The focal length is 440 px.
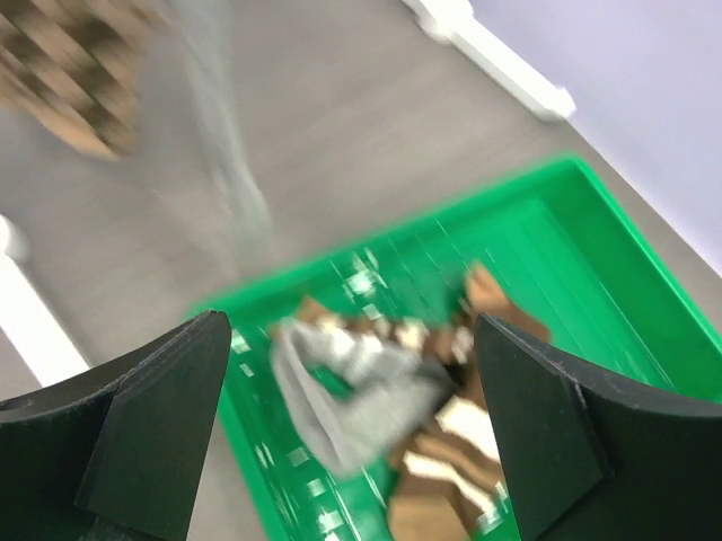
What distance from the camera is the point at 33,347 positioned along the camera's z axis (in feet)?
1.054

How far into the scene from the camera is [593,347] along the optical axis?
1.314ft

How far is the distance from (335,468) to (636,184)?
0.481m

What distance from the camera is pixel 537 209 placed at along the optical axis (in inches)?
17.60

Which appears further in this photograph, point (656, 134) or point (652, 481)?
point (656, 134)

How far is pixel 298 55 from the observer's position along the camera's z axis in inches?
19.24

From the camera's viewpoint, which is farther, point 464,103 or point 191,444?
point 464,103

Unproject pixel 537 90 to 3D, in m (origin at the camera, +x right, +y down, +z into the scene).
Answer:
(0.195, -0.202, 0.488)

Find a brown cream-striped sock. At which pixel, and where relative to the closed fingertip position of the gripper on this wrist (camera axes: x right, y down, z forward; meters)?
(451, 452), offset (0.067, 0.110, 0.165)

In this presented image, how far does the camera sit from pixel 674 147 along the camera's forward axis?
0.477 metres

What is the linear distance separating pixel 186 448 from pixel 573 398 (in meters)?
0.092

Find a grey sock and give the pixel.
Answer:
[350, 389]

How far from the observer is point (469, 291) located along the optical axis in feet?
1.221

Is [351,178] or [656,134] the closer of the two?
[351,178]

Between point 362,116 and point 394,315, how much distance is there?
22.0cm

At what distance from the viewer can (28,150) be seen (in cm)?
40.2

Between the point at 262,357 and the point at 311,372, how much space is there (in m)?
0.041

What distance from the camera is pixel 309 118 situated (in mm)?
458

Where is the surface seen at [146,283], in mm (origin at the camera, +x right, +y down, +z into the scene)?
(-181, 9, 370)
